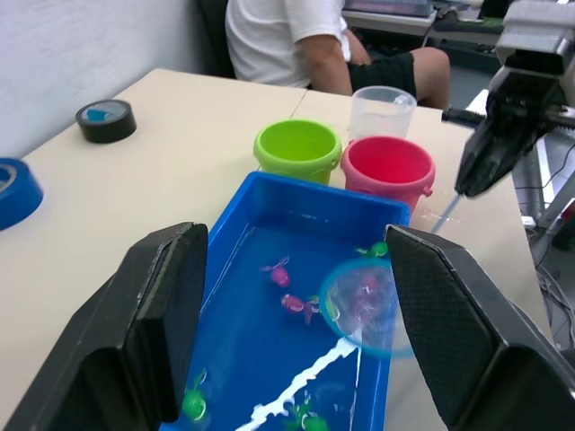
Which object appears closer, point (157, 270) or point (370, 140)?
point (157, 270)

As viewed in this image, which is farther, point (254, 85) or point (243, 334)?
point (254, 85)

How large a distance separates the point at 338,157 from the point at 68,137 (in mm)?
549

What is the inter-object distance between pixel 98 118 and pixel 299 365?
0.585m

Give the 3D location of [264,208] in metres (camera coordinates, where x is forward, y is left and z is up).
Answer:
(0.459, 0.029, 0.006)

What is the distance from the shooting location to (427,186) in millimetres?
416

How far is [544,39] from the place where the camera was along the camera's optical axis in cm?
22.3

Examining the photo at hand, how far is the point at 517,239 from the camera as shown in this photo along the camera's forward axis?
18.74 inches

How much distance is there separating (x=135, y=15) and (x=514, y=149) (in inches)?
34.06

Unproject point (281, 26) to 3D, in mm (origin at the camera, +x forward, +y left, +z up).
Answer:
(968, 15, 514)

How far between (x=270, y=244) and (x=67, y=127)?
1.861ft

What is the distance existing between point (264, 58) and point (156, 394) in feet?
3.538

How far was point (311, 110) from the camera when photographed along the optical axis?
29.57 inches

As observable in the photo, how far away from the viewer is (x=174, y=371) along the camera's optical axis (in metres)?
0.065

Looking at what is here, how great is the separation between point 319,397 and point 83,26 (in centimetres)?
80.9

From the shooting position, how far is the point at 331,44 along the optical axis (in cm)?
94.6

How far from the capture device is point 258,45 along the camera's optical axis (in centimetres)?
101.4

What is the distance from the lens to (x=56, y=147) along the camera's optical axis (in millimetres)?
662

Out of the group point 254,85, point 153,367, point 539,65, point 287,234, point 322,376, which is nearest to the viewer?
point 153,367

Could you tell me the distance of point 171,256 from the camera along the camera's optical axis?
0.070 m

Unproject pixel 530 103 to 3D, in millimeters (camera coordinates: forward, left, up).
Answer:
(253, -177, 79)

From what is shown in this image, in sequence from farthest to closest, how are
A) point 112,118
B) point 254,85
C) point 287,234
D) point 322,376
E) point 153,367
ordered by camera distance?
point 254,85
point 112,118
point 287,234
point 322,376
point 153,367

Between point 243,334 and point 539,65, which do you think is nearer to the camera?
point 539,65
